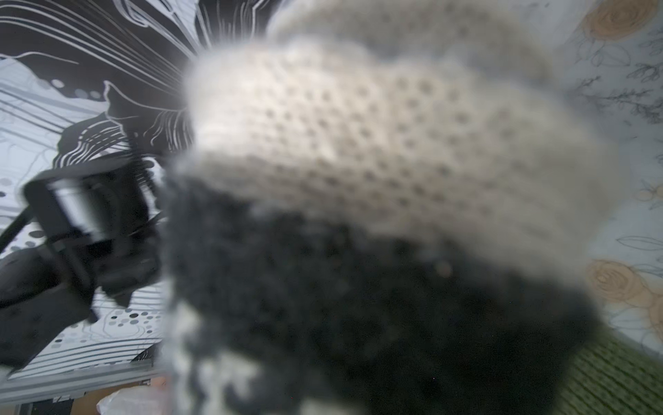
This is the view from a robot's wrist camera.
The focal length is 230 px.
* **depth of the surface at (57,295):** 18.4 centimeters
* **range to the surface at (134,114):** 38.8 centimeters
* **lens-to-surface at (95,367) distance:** 60.1 centimeters
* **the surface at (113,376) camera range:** 61.6 centimeters
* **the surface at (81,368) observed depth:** 58.4 centimeters
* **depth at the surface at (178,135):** 43.3 centimeters
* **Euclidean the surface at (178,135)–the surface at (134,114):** 6.6 centimeters
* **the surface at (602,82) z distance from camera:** 18.9 centimeters
